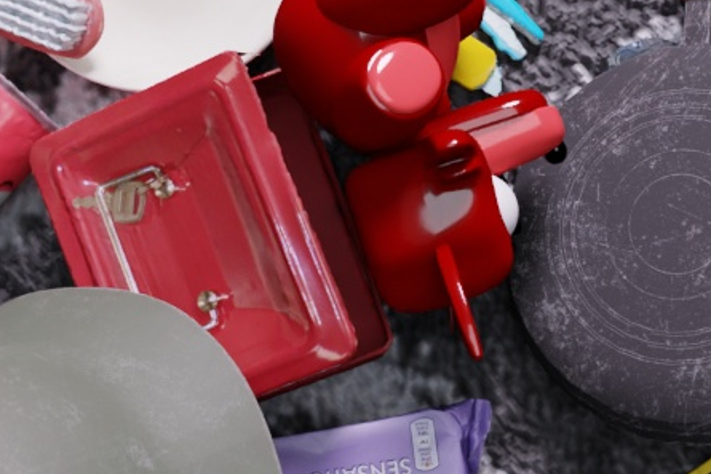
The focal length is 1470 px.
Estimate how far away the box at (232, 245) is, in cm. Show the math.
Endpoints: (149, 87), (268, 396)
Actual size: about 16.2 cm
Size in the image = sqrt((268 - 149)^2 + (396 - 87)^2) = 331 px
Depth = focal length * actual size / size in the image = 1470 * 16.2 / 331 = 71.9 cm
